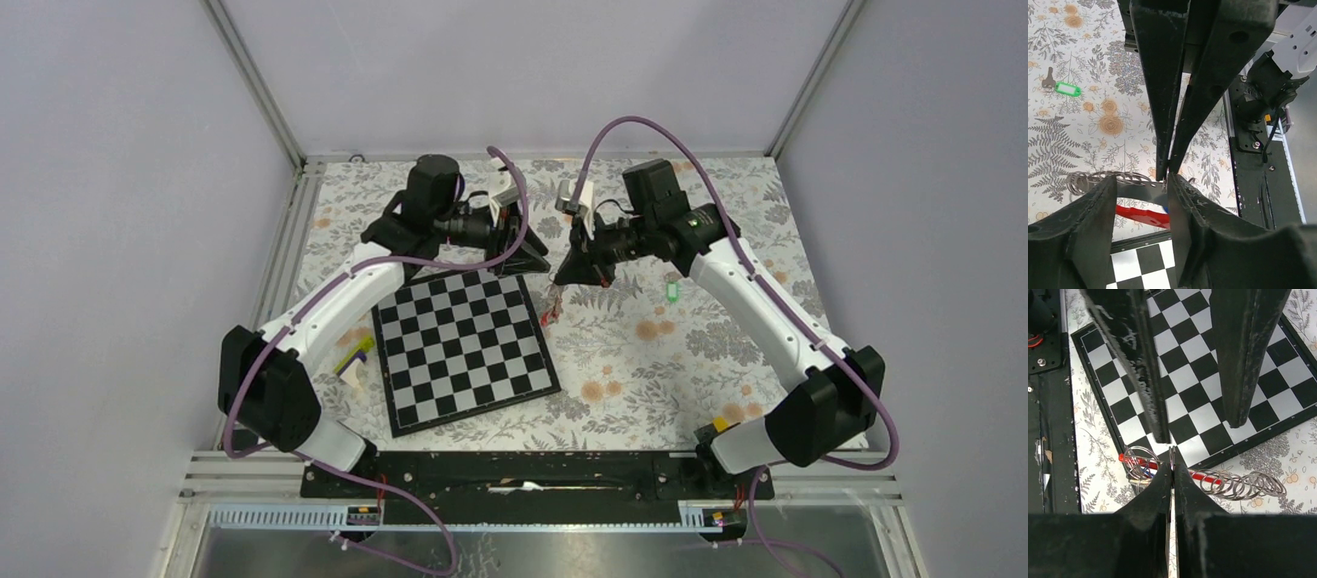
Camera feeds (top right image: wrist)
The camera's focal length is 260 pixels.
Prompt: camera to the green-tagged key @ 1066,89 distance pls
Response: About 47.6 centimeters from the camera.

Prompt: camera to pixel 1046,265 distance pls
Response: About 4.9 centimeters from the camera.

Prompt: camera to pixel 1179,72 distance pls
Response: About 12.2 centimeters from the camera.

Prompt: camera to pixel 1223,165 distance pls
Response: About 50.4 centimeters from the camera.

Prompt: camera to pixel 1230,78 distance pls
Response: About 12.0 centimeters from the camera.

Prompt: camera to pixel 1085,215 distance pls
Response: About 8.0 centimeters from the camera.

